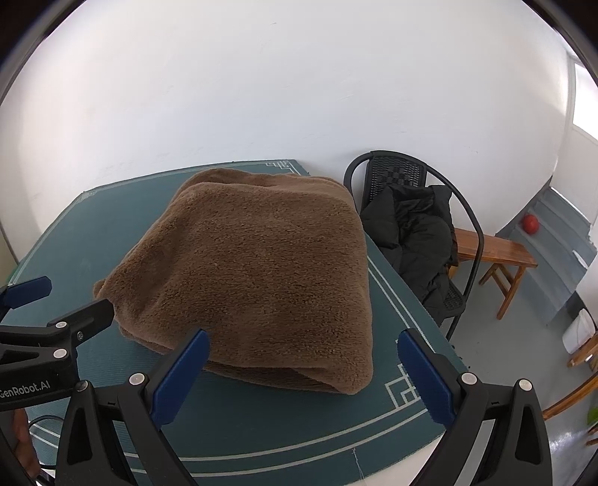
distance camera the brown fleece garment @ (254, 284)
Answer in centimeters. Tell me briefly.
The brown fleece garment @ (254, 284) lies at roughly 17.1cm from the camera.
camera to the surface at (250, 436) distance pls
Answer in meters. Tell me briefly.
The distance from the camera to the surface at (250, 436) is 0.158m.
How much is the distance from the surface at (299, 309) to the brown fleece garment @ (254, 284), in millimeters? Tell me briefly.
Taking depth into account, the surface at (299, 309) and the brown fleece garment @ (254, 284) are 39mm apart.
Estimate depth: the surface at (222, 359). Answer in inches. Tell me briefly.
The camera sees the surface at (222, 359) at a depth of 5.9in.
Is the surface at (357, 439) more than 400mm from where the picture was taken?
No
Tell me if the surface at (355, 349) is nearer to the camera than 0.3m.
Yes
